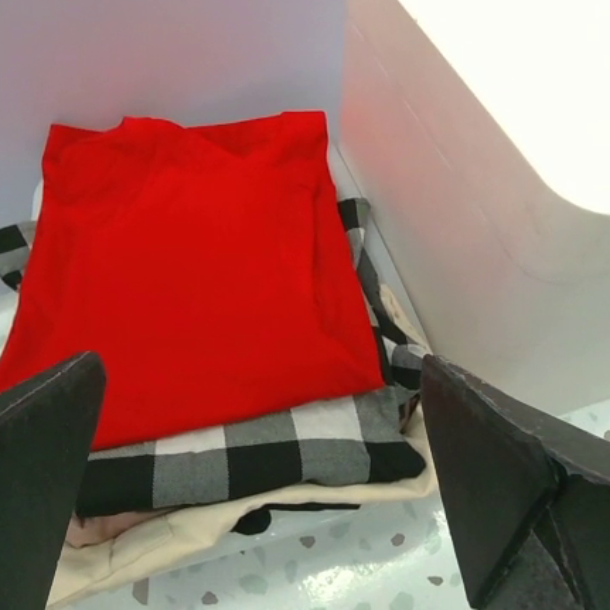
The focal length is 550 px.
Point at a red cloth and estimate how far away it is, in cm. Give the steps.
Location: (191, 255)
Endpoints: (18, 299), (344, 234)
Apparent size = √((344 − 18)² + (299 − 234)²) = 332 px
Real size ≈ 23.8 cm
Distance = focal length × real size / apparent size = 550 × 23.8 / 332 = 39.4 cm
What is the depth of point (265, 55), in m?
0.502
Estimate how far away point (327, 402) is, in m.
0.318
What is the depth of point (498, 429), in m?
0.095
